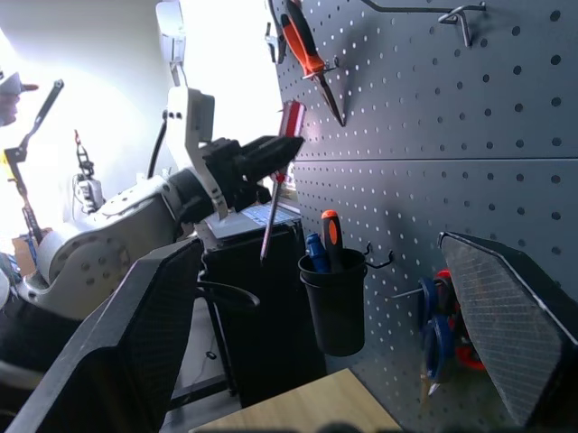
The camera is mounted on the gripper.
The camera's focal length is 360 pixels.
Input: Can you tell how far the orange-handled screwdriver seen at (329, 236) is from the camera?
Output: Approximately 461 mm
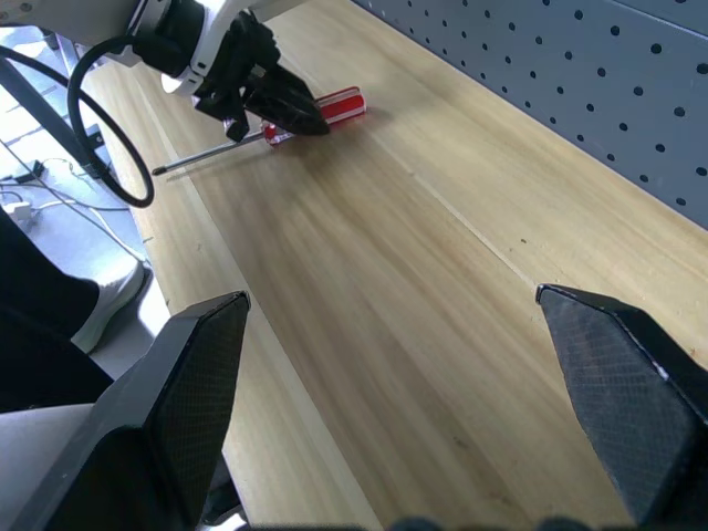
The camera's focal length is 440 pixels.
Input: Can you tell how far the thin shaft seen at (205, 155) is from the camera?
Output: Approximately 377 mm
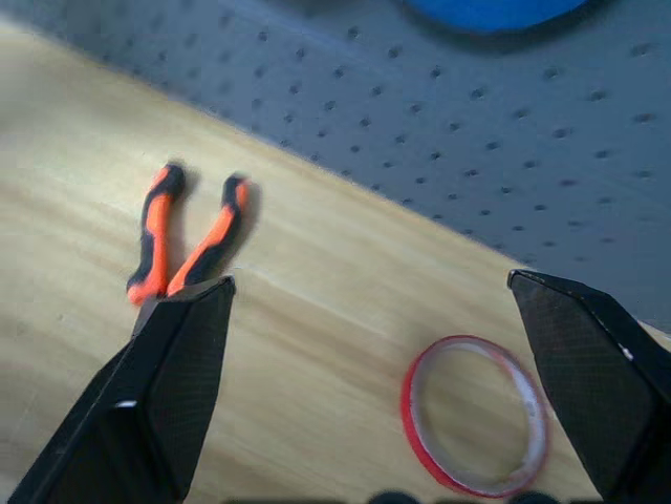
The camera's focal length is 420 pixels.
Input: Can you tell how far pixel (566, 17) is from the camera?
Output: Approximately 174 mm
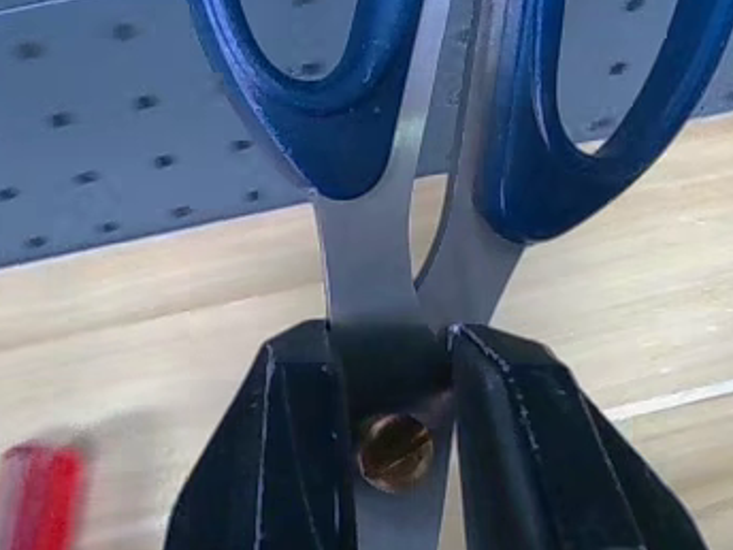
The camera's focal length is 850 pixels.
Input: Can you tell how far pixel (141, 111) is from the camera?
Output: Approximately 246 mm
